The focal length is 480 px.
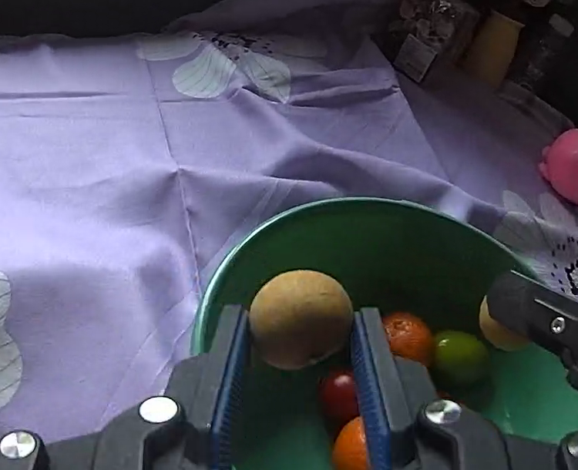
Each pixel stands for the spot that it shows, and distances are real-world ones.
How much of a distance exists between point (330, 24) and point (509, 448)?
0.57 m

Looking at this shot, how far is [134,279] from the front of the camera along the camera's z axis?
9.45 inches

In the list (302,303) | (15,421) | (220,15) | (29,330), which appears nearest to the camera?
(302,303)

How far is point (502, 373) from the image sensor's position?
26.2 cm

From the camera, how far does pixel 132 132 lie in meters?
0.36

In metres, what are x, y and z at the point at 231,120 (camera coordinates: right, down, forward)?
(-0.050, -0.098, 0.395)

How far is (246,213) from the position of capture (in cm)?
32.1

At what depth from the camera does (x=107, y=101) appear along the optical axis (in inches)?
14.87

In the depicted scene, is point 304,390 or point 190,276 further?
point 190,276

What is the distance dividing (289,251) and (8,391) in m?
0.16

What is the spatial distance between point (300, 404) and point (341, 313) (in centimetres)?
14.0

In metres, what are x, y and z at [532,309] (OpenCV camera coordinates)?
(0.076, 0.024, 0.133)

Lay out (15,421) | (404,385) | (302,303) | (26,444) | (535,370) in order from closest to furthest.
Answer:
(26,444) → (404,385) → (302,303) → (15,421) → (535,370)

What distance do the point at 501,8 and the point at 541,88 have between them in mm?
143

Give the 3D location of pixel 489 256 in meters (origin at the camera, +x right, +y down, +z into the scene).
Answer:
(0.117, 0.014, 0.259)

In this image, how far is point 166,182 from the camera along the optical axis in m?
0.31

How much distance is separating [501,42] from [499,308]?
60.9cm

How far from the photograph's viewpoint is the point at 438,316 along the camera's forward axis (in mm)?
283

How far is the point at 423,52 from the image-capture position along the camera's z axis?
0.54m

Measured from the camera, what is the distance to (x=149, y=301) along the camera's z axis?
236 millimetres

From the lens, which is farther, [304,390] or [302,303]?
[304,390]

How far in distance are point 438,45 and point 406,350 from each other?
42.2cm

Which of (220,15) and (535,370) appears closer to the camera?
(535,370)
